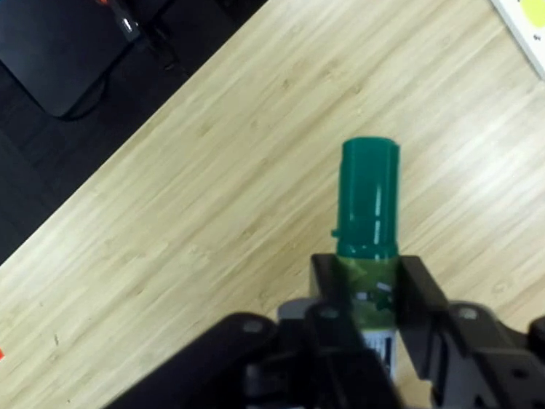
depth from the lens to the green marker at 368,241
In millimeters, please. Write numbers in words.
One hundred fifty-six millimetres
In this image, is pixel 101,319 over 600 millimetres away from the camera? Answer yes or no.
No
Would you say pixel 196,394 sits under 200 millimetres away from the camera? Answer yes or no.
Yes
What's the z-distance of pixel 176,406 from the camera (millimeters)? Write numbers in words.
Ninety-two millimetres
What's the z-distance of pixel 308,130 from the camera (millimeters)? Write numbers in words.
Four hundred eighteen millimetres
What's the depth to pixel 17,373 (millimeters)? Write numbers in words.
Four hundred seventy millimetres
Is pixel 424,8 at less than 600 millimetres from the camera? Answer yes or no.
Yes
